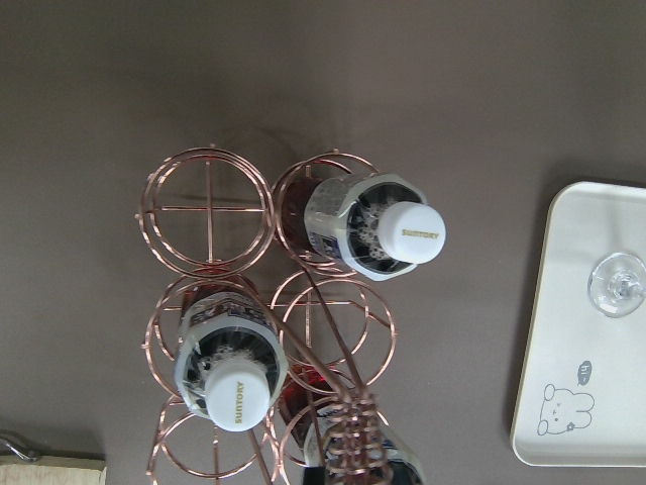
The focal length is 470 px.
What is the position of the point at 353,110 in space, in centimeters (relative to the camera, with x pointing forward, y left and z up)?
(43.9, -2.8, 12.6)

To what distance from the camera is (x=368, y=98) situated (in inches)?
17.29

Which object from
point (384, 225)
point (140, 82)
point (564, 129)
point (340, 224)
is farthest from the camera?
point (564, 129)

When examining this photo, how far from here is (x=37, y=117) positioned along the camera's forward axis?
1.321ft

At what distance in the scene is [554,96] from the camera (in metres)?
0.46

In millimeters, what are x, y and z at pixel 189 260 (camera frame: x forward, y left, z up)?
(434, 124, -14)

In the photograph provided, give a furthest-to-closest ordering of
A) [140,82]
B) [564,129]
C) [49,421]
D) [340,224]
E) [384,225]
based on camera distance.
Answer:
[564,129]
[49,421]
[140,82]
[340,224]
[384,225]

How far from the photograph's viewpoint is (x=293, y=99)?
0.43 m

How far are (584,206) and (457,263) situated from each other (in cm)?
14.6

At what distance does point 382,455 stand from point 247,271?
23.8 centimetres

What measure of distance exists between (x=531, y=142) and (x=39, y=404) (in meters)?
0.54

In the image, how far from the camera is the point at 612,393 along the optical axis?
1.711ft

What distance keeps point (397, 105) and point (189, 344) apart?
29.0 centimetres

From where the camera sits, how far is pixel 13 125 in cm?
40.1

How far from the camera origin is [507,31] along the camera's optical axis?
1.469 feet

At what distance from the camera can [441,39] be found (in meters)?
0.44

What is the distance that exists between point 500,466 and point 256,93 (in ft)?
1.53

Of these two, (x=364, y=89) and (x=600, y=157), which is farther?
(x=600, y=157)

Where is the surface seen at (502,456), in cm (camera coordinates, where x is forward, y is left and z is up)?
(51.5, -19.6, -23.2)

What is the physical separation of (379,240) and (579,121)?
1.058 ft

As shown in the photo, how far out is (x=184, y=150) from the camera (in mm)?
423

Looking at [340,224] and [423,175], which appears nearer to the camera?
[340,224]

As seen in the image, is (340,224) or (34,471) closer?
(340,224)
